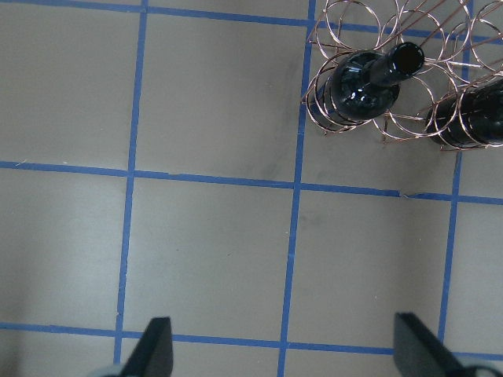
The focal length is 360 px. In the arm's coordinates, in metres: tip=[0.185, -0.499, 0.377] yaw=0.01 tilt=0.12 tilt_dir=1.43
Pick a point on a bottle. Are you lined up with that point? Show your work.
Bottle: pixel (362, 88)
Going straight down, the gripper lands at: (258, 234)
Error right in the image ~ 0.100 m
Error up in the image ~ 0.159 m
Image right, in the arm's axes = (cos(yaw), sin(yaw)) = (cos(0.01), sin(0.01)) = (1.000, 0.010)
Image up, in the arm's axes = (-sin(yaw), cos(yaw)) = (-0.010, 1.000)
Move = error right * image right + error up * image up = 0.100 * (1.000, 0.010) + 0.159 * (-0.010, 1.000) = (0.098, 0.160) m
Goal = tip + move = (0.185, -0.499) + (0.098, 0.160) = (0.283, -0.339) m
Distance to move = sqrt(0.098**2 + 0.160**2) = 0.188 m
Lined up (within 0.02 m)? 0.188 >= 0.02, so no
